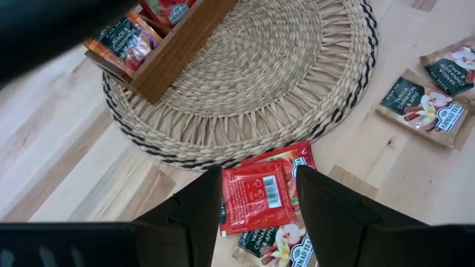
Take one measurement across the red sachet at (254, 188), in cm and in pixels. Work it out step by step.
Actual size ~ 6.4 cm
Edge pixels: (250, 164), (262, 229)
Size in pixels = sqrt((262 - 250)**2 + (229 - 164)**2) = 66 px
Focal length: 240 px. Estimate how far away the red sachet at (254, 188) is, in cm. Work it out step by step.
Depth = focal length * actual size / size in pixels = 240 * 6.4 / 66 = 23.3 cm
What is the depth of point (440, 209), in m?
0.21
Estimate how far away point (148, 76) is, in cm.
28.5
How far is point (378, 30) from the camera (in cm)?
29.0
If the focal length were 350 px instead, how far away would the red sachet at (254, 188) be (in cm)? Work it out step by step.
Depth = focal length * actual size / size in pixels = 350 * 6.4 / 66 = 33.9 cm
